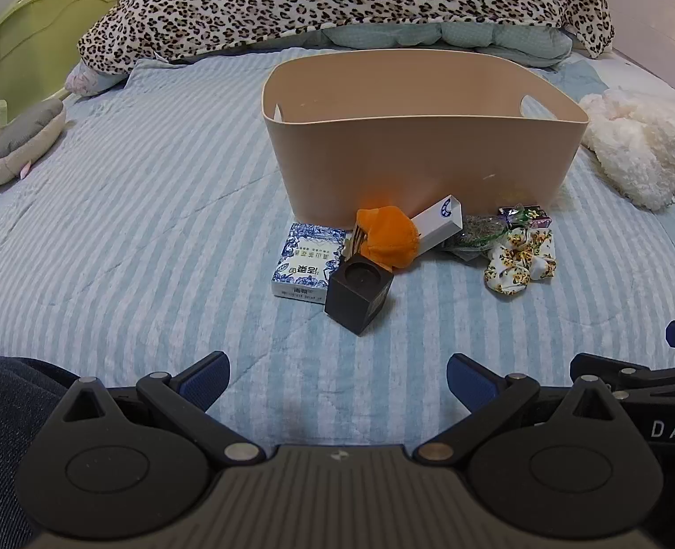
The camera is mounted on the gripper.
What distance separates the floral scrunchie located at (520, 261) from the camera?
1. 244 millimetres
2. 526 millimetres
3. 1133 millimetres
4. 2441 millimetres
1
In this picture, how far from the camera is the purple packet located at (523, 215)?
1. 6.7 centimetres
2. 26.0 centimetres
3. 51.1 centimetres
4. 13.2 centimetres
2
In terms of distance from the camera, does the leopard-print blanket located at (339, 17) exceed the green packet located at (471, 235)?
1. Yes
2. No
1
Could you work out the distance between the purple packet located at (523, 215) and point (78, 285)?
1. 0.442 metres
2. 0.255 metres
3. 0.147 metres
1
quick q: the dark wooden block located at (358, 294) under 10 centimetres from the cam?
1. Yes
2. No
2
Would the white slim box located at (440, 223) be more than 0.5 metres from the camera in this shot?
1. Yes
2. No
2
